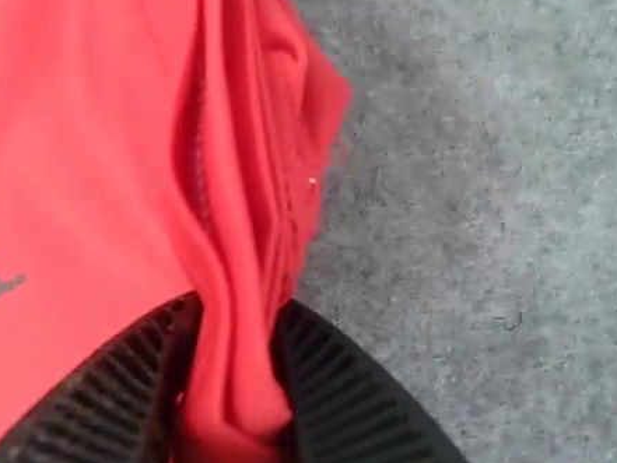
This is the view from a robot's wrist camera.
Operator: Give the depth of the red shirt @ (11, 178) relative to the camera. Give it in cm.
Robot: 14.8
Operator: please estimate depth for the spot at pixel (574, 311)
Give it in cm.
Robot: 17.3
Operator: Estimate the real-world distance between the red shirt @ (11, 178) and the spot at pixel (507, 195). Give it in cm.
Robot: 12.3
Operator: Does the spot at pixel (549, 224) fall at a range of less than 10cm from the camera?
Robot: no
